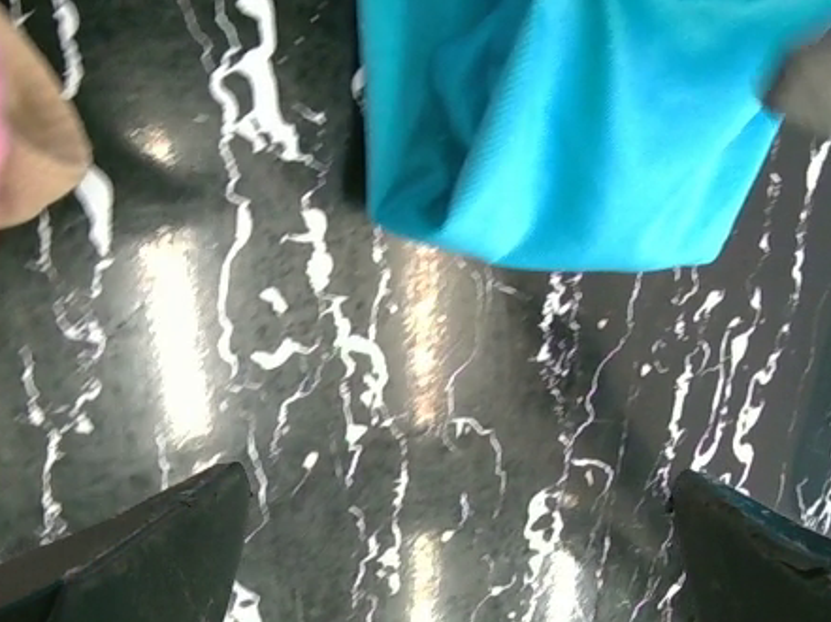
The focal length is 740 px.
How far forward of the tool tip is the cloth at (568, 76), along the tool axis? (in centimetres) 13.4
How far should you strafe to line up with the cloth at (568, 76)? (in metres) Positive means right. 0.030
